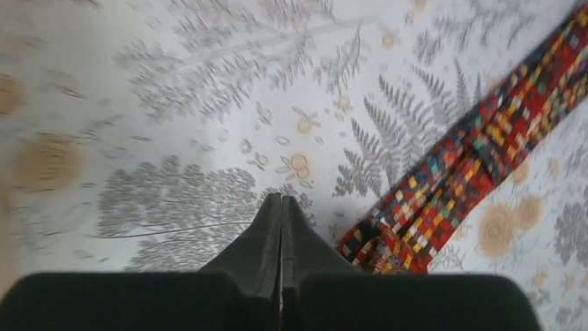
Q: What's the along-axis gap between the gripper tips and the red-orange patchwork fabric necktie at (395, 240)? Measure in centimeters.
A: 2.6 centimeters
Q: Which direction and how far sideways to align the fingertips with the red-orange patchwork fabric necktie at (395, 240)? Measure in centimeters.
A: 6.6 centimeters to the right
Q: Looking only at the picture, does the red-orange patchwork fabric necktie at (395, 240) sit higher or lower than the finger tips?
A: lower
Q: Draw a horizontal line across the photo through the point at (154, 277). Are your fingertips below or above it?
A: above
